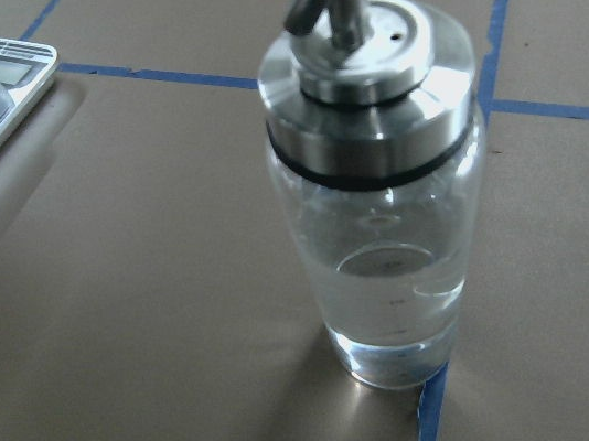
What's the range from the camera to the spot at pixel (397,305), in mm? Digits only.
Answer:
167
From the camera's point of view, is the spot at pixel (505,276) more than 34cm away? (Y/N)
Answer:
N
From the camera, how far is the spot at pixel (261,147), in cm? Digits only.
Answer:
33.2
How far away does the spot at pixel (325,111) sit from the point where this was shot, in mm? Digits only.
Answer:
111
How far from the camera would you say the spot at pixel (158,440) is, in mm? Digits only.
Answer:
243
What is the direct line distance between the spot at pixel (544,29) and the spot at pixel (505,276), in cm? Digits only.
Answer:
19.3
